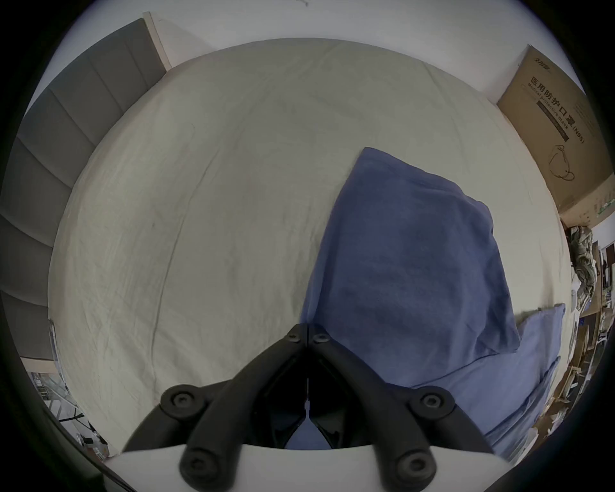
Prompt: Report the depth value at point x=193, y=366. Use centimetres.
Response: It's about 10.2 centimetres away.

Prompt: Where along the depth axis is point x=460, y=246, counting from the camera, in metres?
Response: That's 0.124 metres.

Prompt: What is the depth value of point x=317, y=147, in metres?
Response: I'd estimate 0.156 metres.

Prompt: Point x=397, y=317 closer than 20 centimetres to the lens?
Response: Yes

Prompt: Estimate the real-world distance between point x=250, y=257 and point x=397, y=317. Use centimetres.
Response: Straight line: 11.7 centimetres.

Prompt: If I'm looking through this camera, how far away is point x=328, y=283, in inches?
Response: Its depth is about 4.8 inches.

